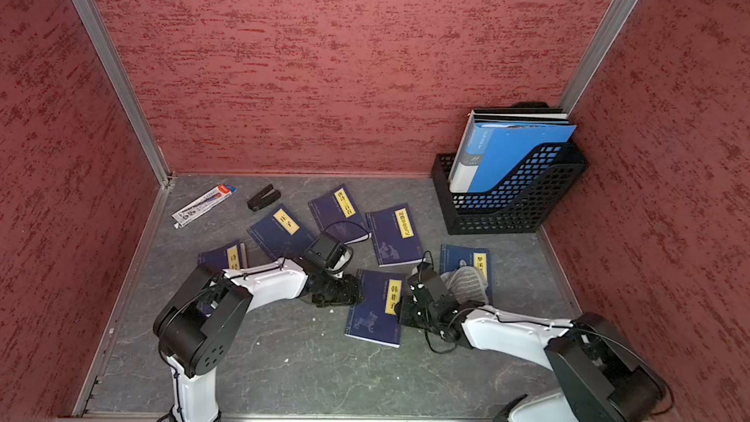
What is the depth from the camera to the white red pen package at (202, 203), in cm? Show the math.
Edges: (173, 222), (232, 184)
Physical size ≈ 20.7 cm
Apparent size = √((232 − 173)² + (222 − 184)²) = 70 px
Focal length ≈ 380 px
Distance = focal length × physical size / apparent size = 380 × 20.7 / 70 = 112.4 cm
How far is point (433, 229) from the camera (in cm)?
110.9
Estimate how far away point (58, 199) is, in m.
0.784
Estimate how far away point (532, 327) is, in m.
0.536
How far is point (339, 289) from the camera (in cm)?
83.7
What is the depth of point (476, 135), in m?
0.918
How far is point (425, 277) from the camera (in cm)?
73.4
